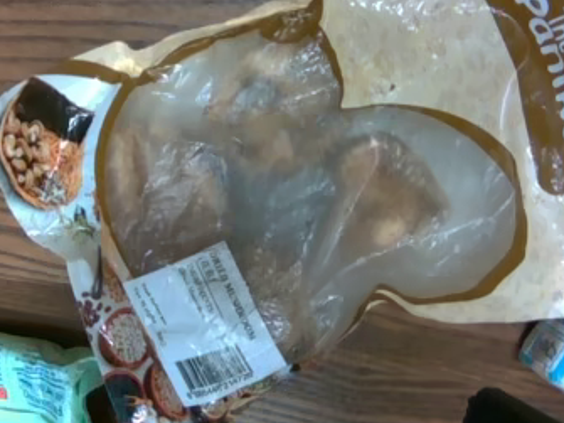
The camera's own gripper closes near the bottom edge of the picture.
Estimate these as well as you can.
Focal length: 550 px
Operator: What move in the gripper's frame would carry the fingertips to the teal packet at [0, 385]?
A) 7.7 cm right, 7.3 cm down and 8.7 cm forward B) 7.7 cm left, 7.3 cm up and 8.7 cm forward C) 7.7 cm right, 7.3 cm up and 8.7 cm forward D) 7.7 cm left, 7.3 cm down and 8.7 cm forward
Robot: D
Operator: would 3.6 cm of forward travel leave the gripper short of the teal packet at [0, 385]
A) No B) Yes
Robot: B
